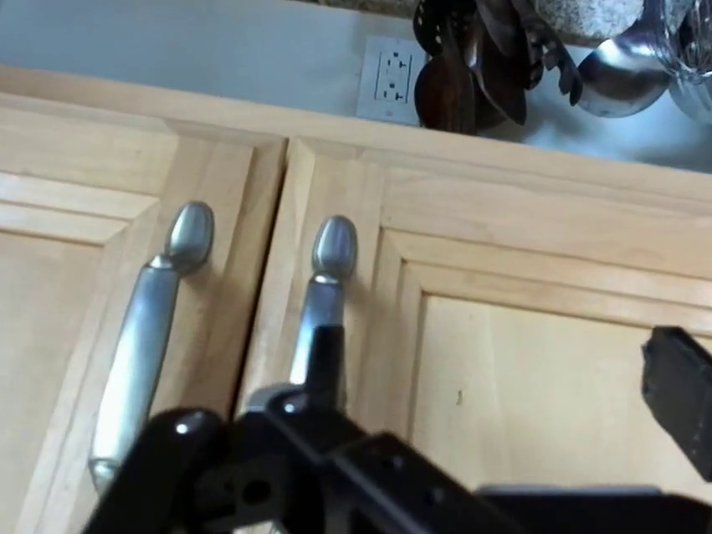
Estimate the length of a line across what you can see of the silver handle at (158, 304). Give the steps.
Physical size ≈ 9.8 cm
Opposite edges: (92, 478), (197, 203)
Size in pixels = sqrt((197 - 92)^2 + (478 - 203)^2) = 294 px
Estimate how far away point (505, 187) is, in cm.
23.7
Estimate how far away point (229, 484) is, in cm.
11.1
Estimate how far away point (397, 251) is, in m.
0.226
